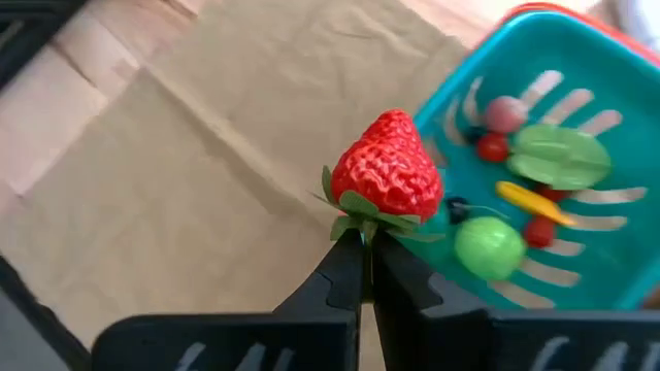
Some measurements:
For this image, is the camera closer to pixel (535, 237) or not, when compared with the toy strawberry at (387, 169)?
Nope

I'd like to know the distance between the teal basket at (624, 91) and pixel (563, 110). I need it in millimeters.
Roughly 50 mm

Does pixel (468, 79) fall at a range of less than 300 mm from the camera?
Yep

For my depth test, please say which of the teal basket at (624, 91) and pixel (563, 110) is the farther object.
Pixel (563, 110)

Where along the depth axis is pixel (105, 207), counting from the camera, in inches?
Roughly 13.4 in

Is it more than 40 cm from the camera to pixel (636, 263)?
Nope

